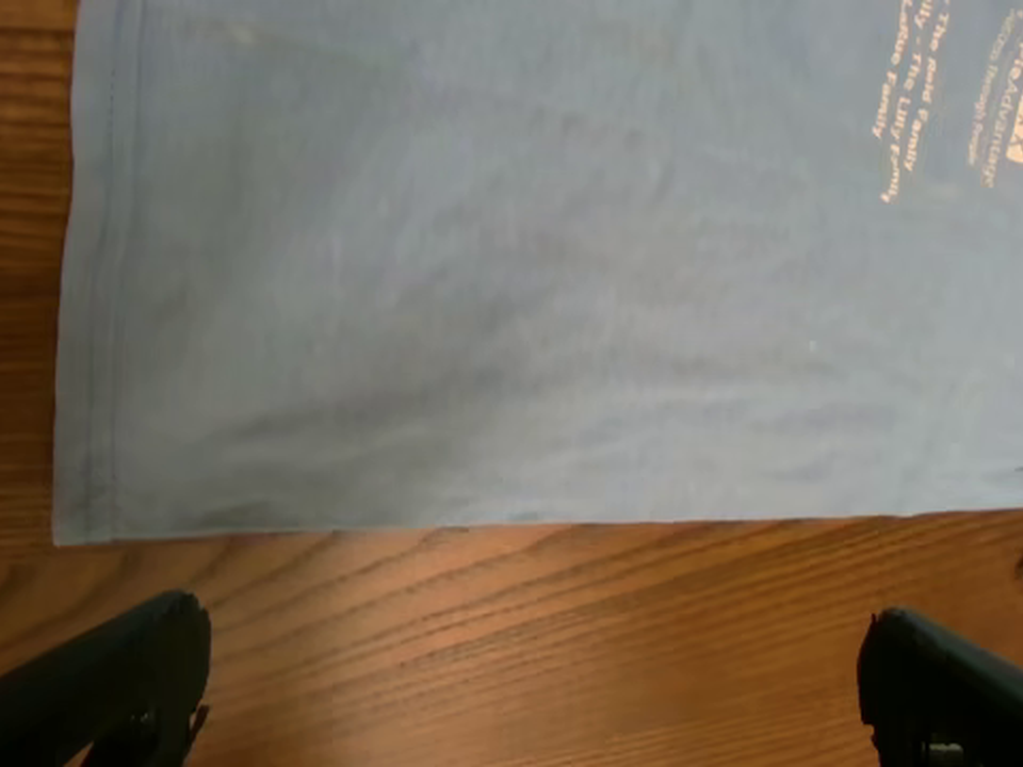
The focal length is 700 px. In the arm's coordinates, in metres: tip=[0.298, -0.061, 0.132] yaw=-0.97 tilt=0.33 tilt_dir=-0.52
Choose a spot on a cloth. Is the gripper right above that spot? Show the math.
Cloth: pixel (529, 258)
Going straight down, the gripper lands at: (408, 357)
Offset right in the image ≈ 0.040 m
Offset up in the image ≈ 0.031 m
Image right, in the arm's axes = (cos(yaw), sin(yaw)) = (cos(-0.97), sin(-0.97)) = (0.565, -0.825)
Image up, in the arm's axes = (-sin(yaw), cos(yaw)) = (0.825, 0.565)
Move = offset right * image right + offset up * image up = 0.040 * (0.565, -0.825) + 0.031 * (0.825, 0.565) = (0.048, -0.015) m
Goal = tip + move = (0.298, -0.061) + (0.048, -0.015) = (0.346, -0.076) m
Length of the move = sqrt(0.048^2 + (-0.015)^2) = 0.050 m
Lined up (within 0.02 m)? 0.050 >= 0.02, so no
